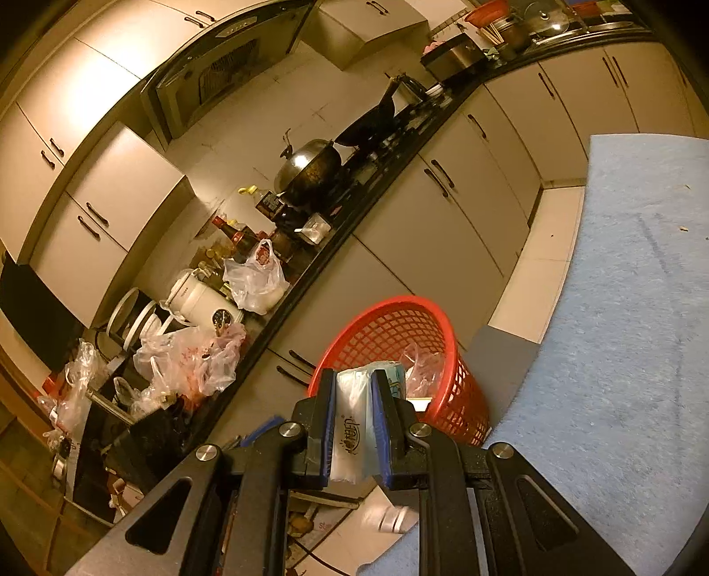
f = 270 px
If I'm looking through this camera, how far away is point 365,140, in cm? I'd say 99.8 centimeters.
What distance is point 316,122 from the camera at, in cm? The camera is 113.0 centimeters from point 316,122.
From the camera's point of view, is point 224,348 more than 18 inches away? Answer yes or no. Yes
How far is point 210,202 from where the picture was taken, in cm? The camera is 100.5 centimeters from point 210,202.
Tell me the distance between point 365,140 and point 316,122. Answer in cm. Straight line: 35.0 centimeters.
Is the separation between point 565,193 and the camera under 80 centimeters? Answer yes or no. No
